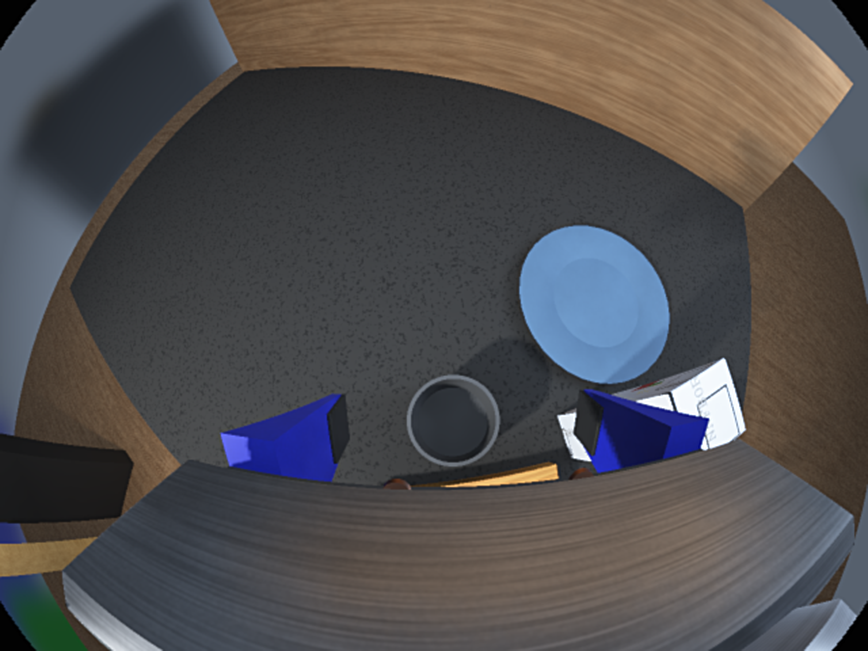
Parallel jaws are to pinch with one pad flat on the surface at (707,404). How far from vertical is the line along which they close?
0 degrees.

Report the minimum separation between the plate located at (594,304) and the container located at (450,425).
8.9 cm.

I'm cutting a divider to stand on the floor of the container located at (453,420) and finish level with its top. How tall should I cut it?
5.9 cm.

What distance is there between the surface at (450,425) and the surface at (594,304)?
24.0 cm.

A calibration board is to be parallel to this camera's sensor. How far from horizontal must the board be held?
19 degrees.

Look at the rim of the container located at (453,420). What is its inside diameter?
8.0 cm.

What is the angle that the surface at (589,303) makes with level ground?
0 degrees.

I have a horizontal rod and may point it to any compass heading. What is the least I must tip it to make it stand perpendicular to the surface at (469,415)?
90 degrees.

